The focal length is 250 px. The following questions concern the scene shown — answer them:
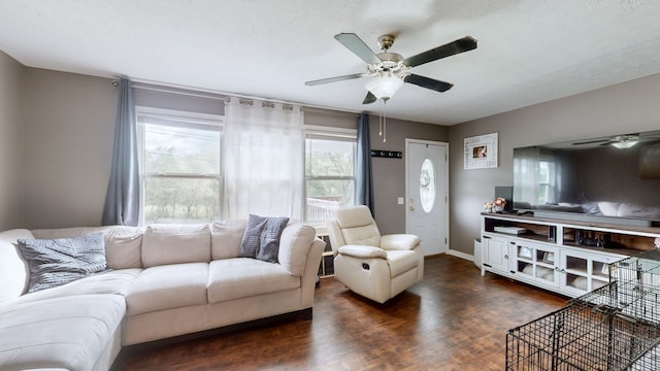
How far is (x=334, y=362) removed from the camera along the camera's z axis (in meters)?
1.79

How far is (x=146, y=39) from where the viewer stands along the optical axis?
196 centimetres

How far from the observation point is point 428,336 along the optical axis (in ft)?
6.86

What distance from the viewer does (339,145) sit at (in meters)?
3.84

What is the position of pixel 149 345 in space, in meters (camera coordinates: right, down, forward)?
(-1.40, 1.24, 1.92)

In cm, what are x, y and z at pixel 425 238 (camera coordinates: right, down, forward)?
(170, 95, 441)

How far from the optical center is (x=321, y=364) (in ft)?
5.80

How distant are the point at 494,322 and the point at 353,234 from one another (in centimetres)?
164

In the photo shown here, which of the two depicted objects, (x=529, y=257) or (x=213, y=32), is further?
(x=529, y=257)

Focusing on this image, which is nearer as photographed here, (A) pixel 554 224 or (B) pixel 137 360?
(B) pixel 137 360

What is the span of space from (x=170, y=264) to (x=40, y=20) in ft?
6.87

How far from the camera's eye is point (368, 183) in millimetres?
3801

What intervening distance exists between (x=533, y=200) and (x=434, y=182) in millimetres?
1532

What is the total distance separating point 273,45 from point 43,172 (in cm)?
266

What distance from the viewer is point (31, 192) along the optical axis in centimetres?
245

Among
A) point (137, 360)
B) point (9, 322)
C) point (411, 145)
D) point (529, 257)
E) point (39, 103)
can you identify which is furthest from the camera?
point (411, 145)

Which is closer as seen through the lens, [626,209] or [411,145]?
[626,209]

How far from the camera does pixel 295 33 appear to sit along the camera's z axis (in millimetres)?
1853

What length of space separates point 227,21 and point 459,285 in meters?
3.66

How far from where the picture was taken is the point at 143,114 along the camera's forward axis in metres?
2.81

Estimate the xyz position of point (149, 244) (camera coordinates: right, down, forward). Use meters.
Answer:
(-1.75, 0.57, 2.40)

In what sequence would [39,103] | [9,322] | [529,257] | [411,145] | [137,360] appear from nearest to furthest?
1. [9,322]
2. [137,360]
3. [39,103]
4. [529,257]
5. [411,145]

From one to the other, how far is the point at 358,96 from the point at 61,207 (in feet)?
11.4
